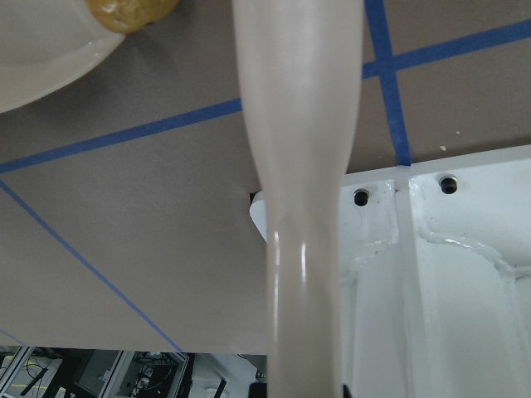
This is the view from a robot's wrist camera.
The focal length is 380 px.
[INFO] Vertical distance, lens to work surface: 0.230m
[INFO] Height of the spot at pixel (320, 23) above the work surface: 0.074m
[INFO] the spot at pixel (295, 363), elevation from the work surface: 0.184m
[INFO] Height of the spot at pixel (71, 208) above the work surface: 0.000m
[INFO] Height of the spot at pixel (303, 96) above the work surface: 0.104m
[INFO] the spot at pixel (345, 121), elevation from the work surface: 0.102m
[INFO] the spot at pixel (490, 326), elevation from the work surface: 0.075m
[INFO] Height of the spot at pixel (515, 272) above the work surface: 0.016m
